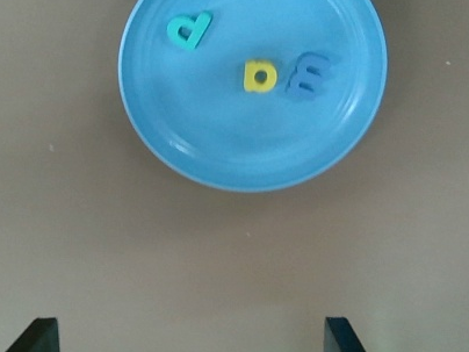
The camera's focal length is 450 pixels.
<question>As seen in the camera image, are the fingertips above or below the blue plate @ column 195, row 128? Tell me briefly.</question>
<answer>The fingertips appear below the blue plate @ column 195, row 128 in the camera image.</answer>
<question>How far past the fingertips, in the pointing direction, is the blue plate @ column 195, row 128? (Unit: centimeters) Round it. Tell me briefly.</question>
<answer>About 21 cm.</answer>
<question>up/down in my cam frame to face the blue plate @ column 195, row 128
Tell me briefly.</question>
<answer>Should be up.</answer>
